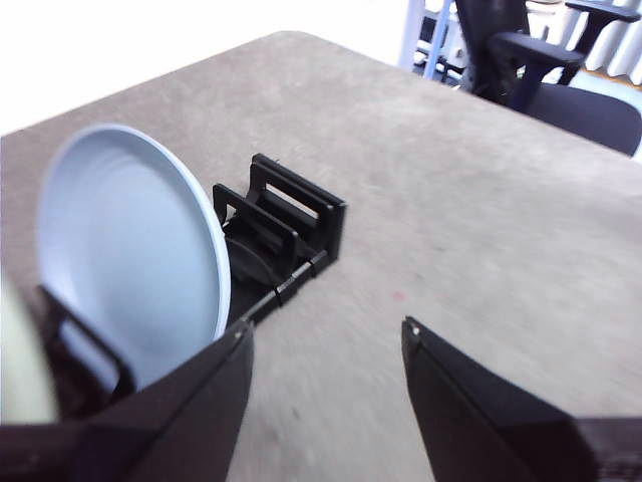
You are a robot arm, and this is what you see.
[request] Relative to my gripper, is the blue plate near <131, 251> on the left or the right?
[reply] left
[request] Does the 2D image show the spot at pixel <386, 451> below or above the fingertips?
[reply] below
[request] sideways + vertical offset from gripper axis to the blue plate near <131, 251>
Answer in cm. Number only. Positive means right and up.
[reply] [-14.9, -5.6]
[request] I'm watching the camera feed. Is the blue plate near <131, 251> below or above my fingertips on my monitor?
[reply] above
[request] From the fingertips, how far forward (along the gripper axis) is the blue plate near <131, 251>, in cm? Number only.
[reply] 20.6
